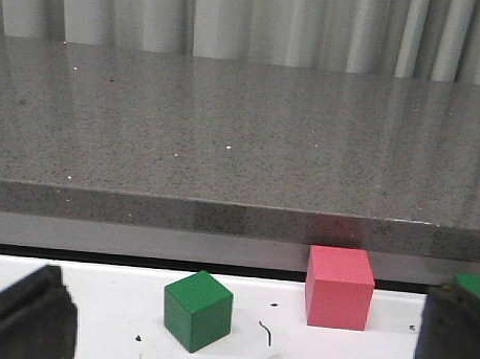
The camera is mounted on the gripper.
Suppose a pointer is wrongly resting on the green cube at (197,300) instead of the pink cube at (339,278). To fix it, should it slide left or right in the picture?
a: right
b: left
a
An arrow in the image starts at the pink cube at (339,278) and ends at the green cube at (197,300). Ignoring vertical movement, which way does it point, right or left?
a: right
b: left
b
